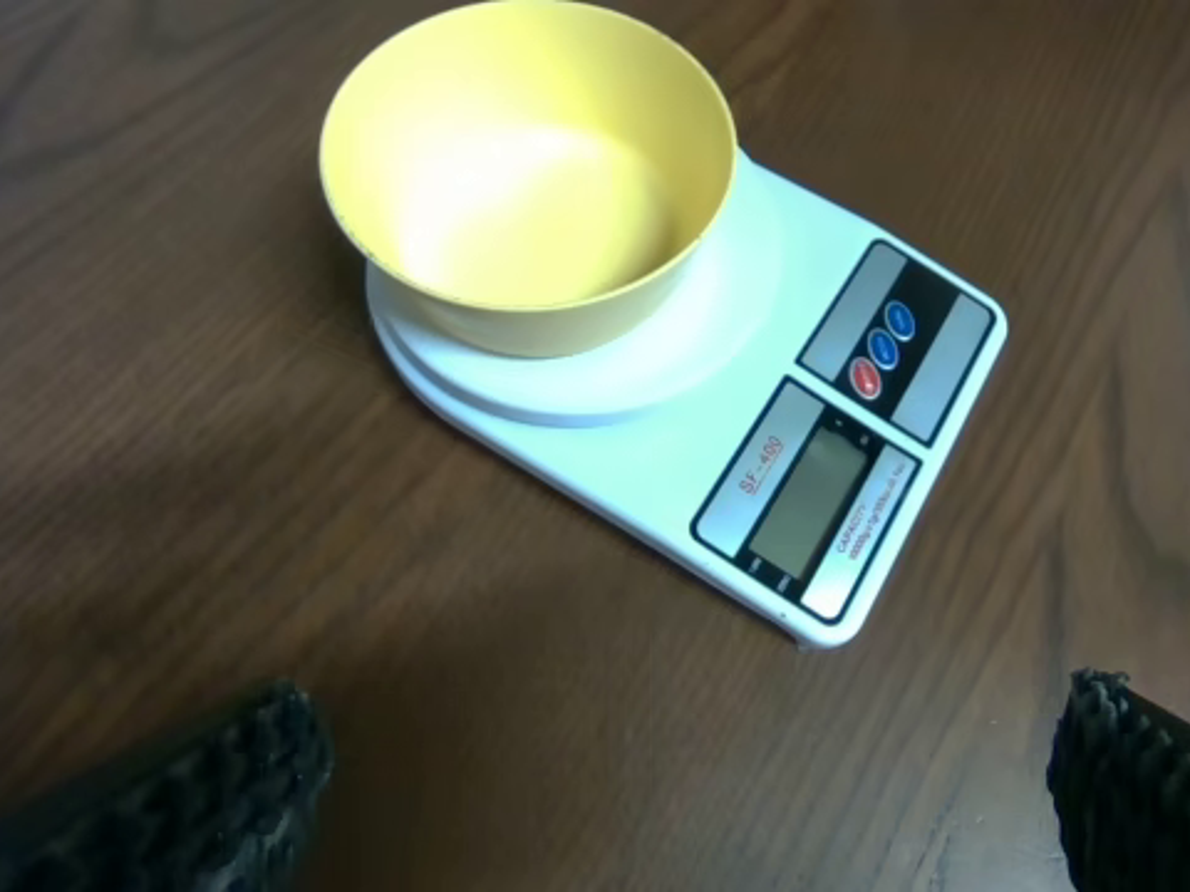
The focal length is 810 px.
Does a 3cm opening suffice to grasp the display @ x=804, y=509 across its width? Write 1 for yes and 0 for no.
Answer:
1
